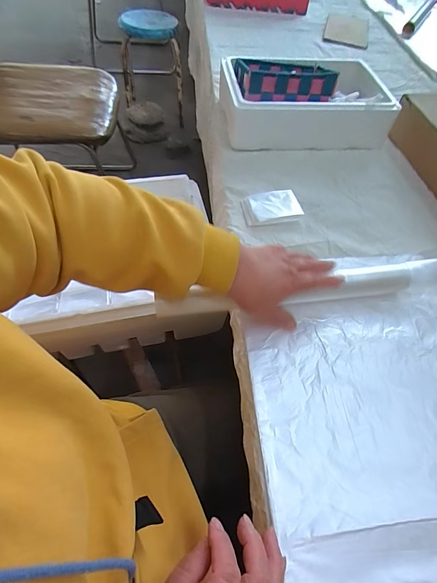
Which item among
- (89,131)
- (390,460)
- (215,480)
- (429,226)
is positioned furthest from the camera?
(89,131)

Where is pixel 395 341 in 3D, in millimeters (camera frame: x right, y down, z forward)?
(236, 68, 434)

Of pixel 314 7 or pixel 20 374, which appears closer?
pixel 20 374

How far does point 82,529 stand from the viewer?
0.686ft

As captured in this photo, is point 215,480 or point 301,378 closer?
point 301,378

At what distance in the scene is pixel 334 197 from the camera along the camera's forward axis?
1.937ft

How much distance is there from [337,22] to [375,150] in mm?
625

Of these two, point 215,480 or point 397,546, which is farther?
point 215,480

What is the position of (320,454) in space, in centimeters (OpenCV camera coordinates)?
(11.3, 18.0, 35.3)

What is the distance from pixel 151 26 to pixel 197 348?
1334mm

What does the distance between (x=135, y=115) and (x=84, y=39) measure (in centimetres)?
87.4

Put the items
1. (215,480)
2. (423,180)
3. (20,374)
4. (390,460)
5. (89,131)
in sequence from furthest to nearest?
(89,131) > (423,180) > (215,480) > (390,460) > (20,374)

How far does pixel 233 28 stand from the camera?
3.244ft

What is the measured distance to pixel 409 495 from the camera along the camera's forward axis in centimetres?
33.1

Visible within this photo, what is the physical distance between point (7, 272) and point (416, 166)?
2.339 feet

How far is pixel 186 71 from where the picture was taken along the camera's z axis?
187.5 cm

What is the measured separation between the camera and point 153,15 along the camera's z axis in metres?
1.44

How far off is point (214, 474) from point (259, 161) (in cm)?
55.3

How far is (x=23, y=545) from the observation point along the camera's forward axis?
0.550ft

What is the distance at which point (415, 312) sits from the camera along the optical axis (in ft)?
1.51

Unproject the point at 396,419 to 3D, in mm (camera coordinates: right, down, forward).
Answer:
(209, 150, 377)

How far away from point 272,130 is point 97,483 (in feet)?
2.04

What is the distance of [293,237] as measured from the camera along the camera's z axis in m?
0.54
